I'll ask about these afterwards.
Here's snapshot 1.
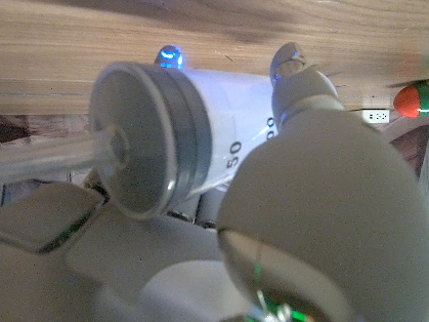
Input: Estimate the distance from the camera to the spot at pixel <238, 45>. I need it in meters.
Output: 0.217
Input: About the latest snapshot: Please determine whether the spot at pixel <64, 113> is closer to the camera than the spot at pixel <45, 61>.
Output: no
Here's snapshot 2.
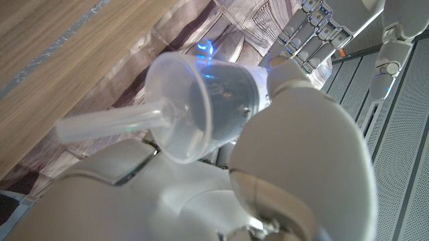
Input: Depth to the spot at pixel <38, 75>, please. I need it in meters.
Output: 0.262
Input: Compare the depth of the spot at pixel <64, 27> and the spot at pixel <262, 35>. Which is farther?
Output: spot at pixel <262, 35>
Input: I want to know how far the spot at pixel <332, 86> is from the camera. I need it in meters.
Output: 1.786
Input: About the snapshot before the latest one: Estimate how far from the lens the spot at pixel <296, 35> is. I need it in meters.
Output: 0.205
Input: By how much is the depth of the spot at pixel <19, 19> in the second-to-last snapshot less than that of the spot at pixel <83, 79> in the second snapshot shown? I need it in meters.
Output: 0.247
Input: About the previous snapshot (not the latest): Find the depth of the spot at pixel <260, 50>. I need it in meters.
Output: 0.234
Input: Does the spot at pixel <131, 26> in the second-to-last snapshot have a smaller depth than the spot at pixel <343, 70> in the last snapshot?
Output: yes
